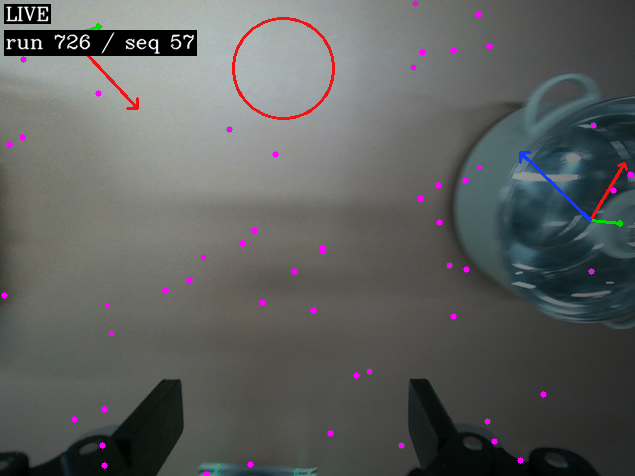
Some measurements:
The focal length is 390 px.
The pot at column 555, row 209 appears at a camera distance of 0.476 m.
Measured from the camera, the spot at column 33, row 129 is 0.466 m away.
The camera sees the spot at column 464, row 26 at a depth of 0.457 m.
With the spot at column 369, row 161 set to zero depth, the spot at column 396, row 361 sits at 0.086 m.
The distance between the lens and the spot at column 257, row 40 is 0.450 m.
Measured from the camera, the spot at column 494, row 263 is 0.425 m away.
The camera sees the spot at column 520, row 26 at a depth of 0.460 m.
